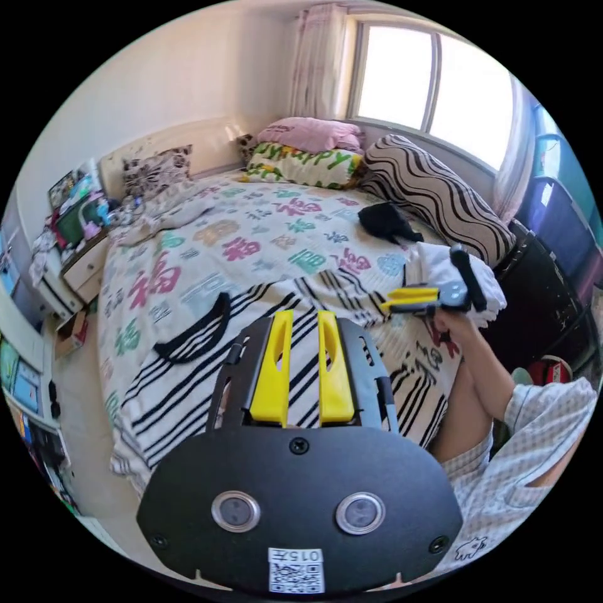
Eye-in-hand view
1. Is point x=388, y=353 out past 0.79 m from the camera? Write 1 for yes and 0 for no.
0
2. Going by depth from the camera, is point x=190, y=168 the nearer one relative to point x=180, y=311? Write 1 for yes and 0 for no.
0
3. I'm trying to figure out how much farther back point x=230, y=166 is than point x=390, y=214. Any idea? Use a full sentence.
Along the optical axis, point x=230, y=166 is offset behind point x=390, y=214 by 0.786 m.
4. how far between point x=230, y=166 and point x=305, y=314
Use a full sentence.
As the crow flies, point x=230, y=166 to point x=305, y=314 is 1.857 m.
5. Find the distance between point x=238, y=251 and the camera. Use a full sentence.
Point x=238, y=251 has a depth from the camera of 0.515 m.
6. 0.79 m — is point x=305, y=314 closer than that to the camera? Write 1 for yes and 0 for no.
1
